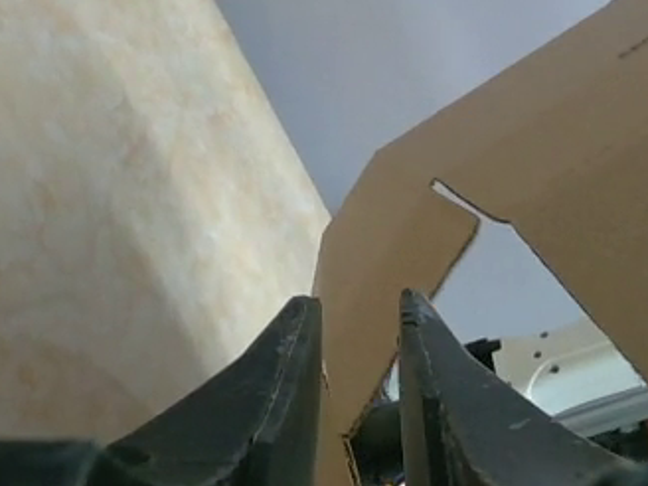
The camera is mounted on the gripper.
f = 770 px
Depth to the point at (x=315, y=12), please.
roughly 86.4 centimeters

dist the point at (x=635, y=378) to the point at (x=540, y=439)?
roughly 57.3 centimeters

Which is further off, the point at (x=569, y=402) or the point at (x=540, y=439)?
the point at (x=569, y=402)

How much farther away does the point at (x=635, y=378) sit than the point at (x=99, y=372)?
roughly 16.1 centimeters

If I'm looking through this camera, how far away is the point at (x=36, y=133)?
roughly 46.8 centimeters

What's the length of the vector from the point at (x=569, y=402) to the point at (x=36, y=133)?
roughly 44.4 centimeters

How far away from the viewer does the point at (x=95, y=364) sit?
roughly 44.0 centimeters

